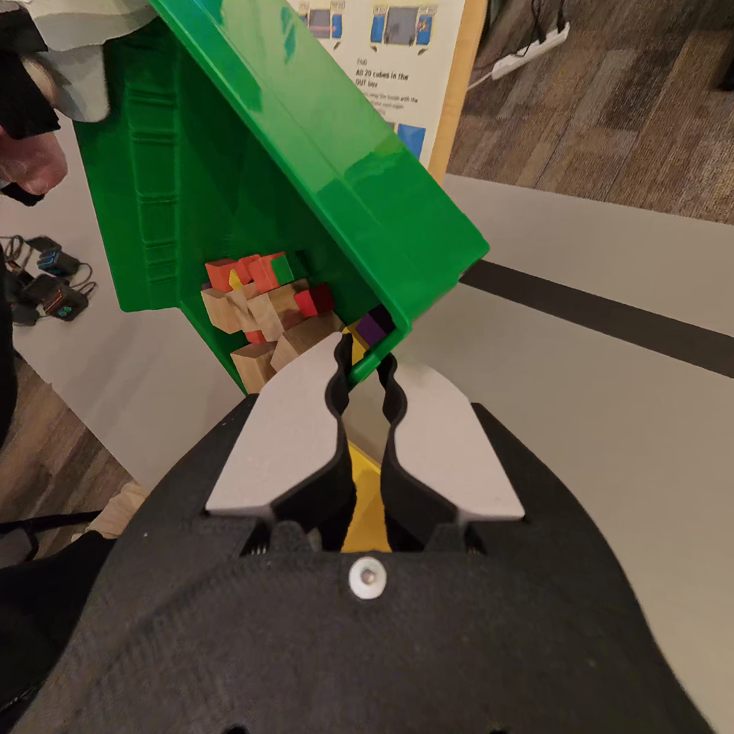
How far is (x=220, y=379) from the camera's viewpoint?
1.893 feet

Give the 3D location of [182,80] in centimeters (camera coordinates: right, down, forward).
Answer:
(-10.5, -16.2, 17.5)

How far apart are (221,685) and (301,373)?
0.074 metres

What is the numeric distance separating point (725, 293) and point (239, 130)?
1.795 feet

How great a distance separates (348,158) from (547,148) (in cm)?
160.5

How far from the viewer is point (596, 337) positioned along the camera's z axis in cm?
40.2

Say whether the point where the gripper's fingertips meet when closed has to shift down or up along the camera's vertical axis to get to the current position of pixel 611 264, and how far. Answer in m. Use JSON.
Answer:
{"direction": "up", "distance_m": 0.130}

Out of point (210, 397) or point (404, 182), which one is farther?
point (210, 397)

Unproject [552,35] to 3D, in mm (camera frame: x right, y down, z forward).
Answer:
(742, -1326, 1231)

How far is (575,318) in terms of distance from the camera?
0.416 metres

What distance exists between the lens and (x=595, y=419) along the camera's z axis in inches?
14.84

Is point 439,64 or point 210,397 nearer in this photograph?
point 439,64

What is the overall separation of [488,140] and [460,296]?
132.9 cm

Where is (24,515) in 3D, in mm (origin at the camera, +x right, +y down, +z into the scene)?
(-1786, 774, 1605)

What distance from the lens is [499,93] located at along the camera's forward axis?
1.418 m

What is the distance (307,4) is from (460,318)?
0.374 meters

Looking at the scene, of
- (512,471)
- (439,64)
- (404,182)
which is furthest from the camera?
(439,64)

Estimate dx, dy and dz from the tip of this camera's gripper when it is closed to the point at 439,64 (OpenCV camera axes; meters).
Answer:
(0.057, -0.231, 0.101)

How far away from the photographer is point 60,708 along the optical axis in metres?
0.040

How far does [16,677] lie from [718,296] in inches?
35.93

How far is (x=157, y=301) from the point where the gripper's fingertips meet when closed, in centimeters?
24.9

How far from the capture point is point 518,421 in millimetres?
403

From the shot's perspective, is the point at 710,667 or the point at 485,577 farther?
the point at 710,667

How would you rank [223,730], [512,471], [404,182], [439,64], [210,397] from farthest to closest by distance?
[210,397]
[439,64]
[404,182]
[512,471]
[223,730]

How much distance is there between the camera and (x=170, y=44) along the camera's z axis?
160 mm

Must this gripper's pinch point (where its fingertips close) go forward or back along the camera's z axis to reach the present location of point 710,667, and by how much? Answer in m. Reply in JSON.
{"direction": "forward", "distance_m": 0.149}

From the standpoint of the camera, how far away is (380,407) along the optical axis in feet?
1.535
